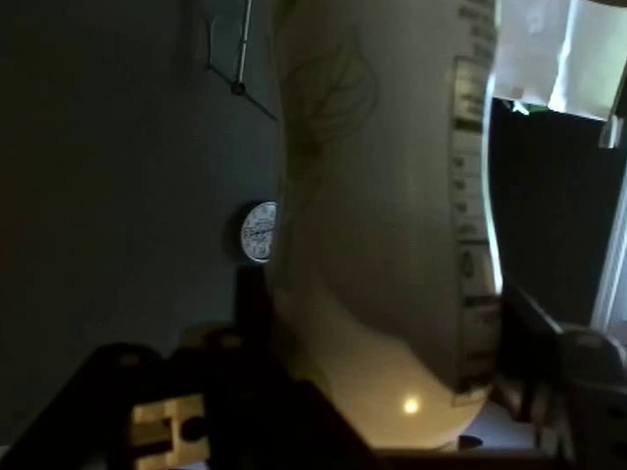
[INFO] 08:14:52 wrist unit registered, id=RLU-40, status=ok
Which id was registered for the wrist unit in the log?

The wrist unit was registered with the id RLU-40.

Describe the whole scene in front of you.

A pale, curved bottle with a leaf design and a printed label fills the middle of the view, between the dark parts of a gripper. Behind it is a dim room with a dark wall, a small round object on it, and a brighter area at the upper right.

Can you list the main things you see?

Pale bottle, dark gripper, round wall object, dark wall

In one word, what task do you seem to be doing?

Grasping

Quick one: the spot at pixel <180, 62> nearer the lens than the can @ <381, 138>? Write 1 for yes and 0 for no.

0

